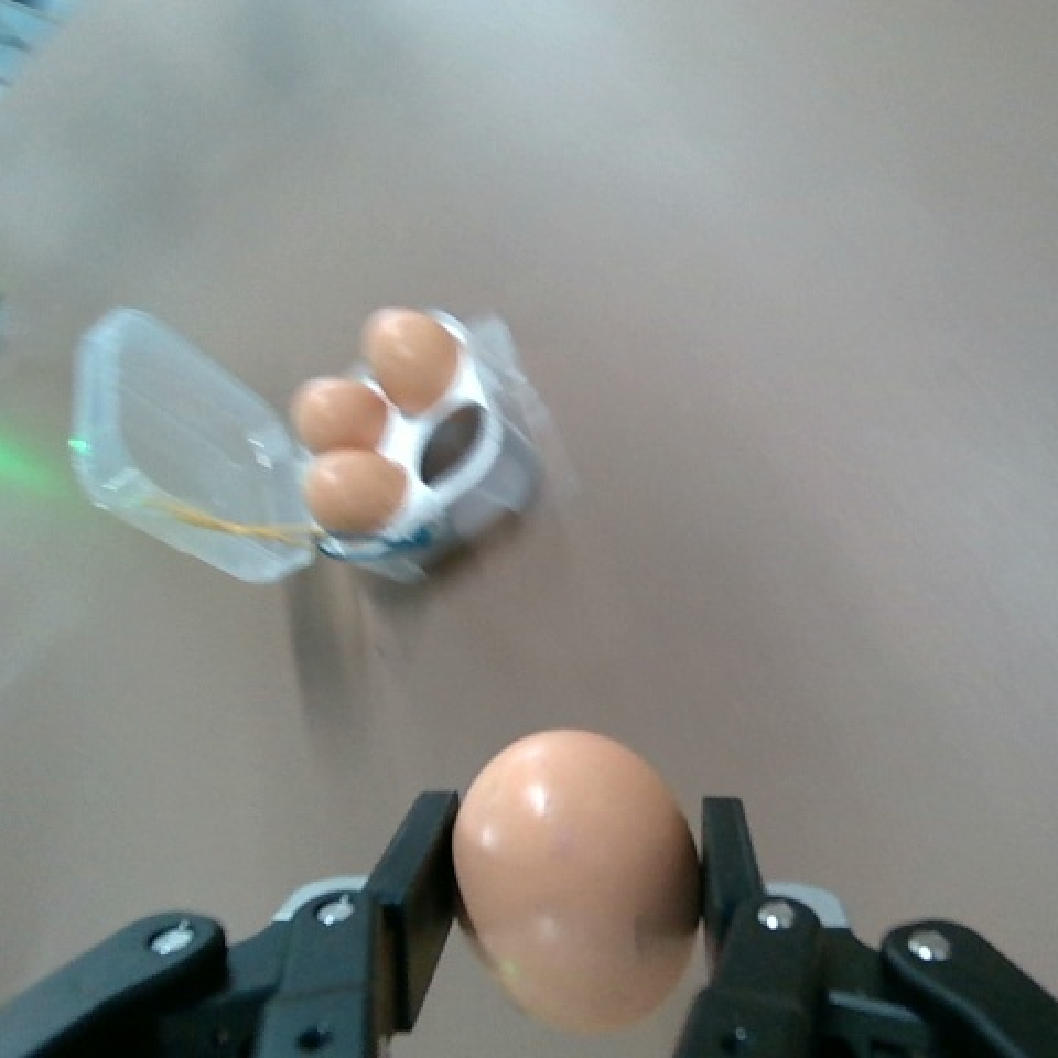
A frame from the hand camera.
To hide the lid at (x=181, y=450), which half of the photo should you cover, the right or left?
left
Would denying that the lid is to the left of the egg at (x=411, y=351) be a mistake?
yes
